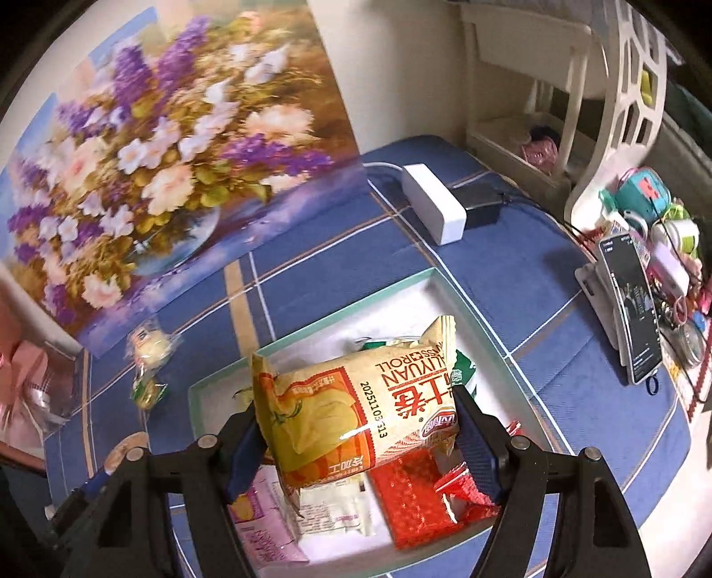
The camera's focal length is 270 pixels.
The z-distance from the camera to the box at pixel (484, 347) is 228 millimeters.
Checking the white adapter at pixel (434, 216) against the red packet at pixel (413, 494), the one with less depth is the red packet.
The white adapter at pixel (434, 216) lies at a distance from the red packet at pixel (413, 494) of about 281 millimeters.
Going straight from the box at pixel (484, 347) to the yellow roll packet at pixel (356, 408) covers 181 millimeters.
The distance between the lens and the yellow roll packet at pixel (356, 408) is 87 millimeters.
